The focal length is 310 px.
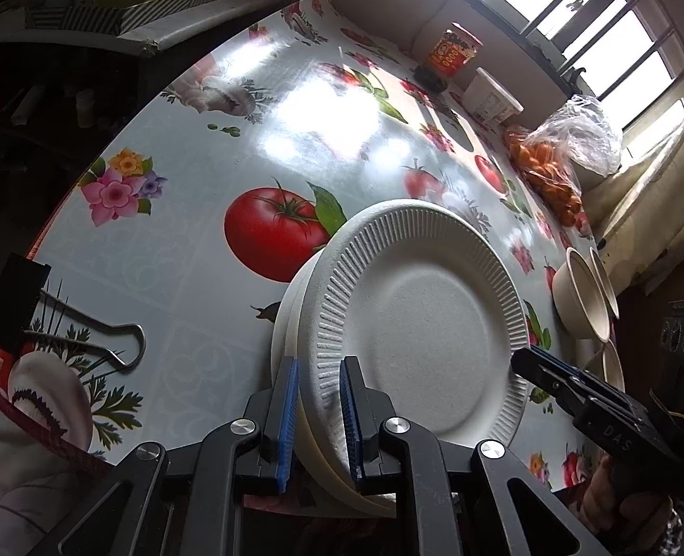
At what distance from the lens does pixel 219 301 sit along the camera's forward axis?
148 millimetres

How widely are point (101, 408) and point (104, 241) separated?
0.283 feet

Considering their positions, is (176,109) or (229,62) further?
(229,62)

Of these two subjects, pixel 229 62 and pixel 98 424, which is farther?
pixel 229 62

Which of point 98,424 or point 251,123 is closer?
point 98,424

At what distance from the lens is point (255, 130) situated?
0.701 feet

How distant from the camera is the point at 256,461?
0.068 metres

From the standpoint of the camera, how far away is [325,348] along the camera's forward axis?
0.128 m

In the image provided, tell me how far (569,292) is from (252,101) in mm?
383

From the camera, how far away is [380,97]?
0.341 meters

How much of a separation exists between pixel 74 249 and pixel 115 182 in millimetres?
49

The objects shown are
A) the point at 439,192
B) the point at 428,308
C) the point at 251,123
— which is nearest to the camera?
the point at 428,308

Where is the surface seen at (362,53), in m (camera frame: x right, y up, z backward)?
(0.041, 0.363, -0.410)

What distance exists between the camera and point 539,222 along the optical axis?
0.430m

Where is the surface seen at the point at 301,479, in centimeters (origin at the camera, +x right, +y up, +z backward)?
(-1.7, -9.5, -12.5)

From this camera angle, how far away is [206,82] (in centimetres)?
20.7

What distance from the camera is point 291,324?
133 millimetres

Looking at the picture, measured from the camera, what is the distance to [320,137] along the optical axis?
245mm

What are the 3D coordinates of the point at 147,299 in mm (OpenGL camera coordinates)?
(-94, -10, -130)

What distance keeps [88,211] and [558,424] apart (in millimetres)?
439

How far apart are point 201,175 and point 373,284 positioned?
0.125 m

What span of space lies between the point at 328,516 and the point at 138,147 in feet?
0.791

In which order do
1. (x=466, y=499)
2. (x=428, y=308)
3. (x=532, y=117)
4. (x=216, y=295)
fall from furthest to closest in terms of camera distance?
(x=532, y=117) > (x=428, y=308) > (x=216, y=295) > (x=466, y=499)
